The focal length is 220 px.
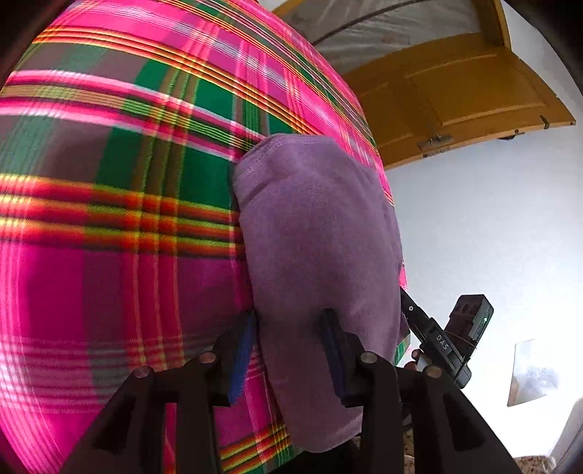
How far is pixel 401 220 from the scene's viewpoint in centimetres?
118.1

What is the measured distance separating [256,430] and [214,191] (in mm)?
156

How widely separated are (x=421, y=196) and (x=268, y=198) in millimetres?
1290

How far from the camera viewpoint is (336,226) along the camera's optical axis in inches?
5.14

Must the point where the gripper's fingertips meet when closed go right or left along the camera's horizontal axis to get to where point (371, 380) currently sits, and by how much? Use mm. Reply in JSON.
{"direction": "right", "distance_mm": 32}

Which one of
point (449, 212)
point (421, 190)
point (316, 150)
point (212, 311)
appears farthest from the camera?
point (421, 190)

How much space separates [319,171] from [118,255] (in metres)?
0.128

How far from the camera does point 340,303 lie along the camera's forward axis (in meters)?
0.130

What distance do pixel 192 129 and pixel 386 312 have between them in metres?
0.192

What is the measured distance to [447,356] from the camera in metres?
0.186

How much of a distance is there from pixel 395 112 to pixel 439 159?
1.258 ft

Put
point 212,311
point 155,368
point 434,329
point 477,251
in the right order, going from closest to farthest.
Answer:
point 155,368
point 212,311
point 434,329
point 477,251

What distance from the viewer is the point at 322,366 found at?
12.1 cm

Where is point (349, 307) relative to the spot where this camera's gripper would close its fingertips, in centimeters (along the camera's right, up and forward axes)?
(3.8, 0.3, 0.2)

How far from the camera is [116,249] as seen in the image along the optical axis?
0.258 feet

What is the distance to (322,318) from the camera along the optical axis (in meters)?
0.121

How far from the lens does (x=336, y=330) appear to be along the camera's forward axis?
106mm

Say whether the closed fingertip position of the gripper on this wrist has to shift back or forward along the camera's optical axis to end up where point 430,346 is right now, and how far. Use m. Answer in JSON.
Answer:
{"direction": "forward", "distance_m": 0.068}

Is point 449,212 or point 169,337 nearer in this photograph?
point 169,337

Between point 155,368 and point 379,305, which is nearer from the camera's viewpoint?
point 155,368

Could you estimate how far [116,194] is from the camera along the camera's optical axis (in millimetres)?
81

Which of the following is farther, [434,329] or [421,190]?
[421,190]

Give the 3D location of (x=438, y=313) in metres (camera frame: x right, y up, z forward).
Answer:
(0.809, -0.310, 0.972)

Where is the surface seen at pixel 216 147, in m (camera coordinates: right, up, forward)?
(-0.048, 0.073, 0.132)

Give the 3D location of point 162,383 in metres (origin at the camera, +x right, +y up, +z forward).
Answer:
(-0.049, -0.050, 0.066)

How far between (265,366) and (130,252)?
0.104 meters

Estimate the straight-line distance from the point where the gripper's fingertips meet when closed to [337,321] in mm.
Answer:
31
